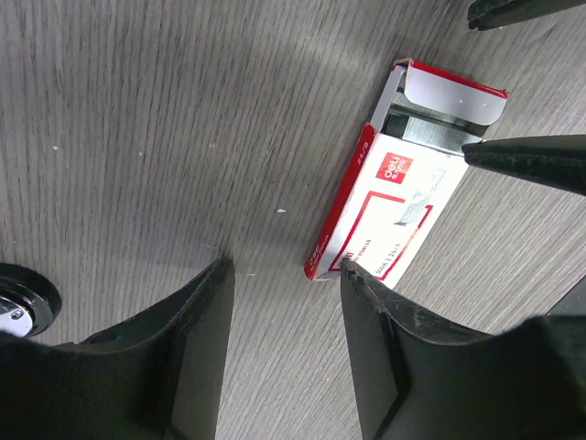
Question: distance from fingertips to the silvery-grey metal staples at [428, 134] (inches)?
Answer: 2.9

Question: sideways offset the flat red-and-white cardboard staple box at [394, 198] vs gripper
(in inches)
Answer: 1.6 to the right

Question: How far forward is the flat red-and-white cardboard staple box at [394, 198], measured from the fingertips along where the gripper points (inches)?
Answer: 0.3

